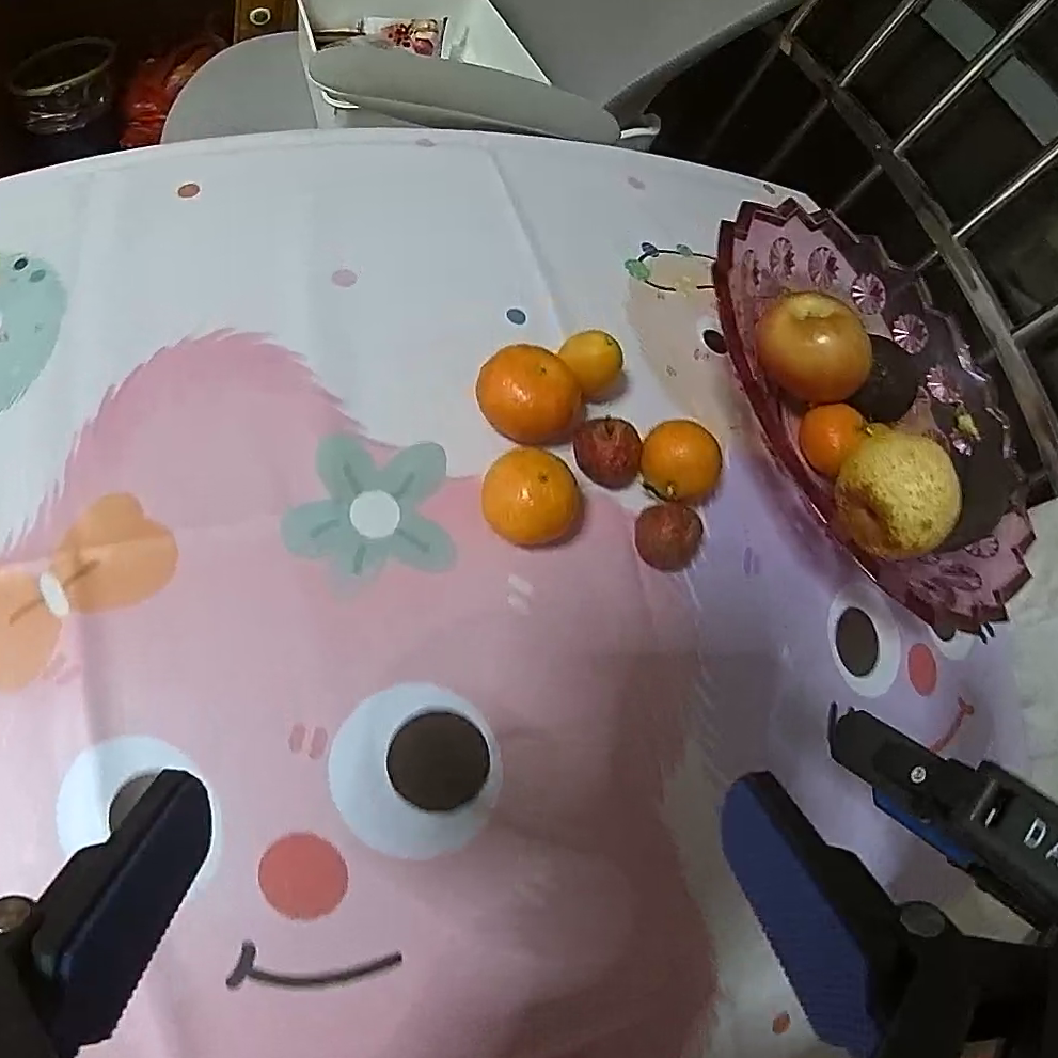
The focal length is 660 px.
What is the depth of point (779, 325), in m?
0.300
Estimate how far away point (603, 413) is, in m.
0.316
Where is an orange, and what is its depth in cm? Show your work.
Location: (524, 392)
Edges: (481, 370), (576, 418)
Size in pixels = √((576 - 481)² + (418 - 370)²) = 106 px
Physical size ≈ 4.7 cm
Depth = focal length · physical size / size in pixels = 660 · 4.7 / 106 = 29.3 cm
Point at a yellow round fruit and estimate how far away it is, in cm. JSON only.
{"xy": [678, 454], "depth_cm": 28.1}
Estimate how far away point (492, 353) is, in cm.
28.1
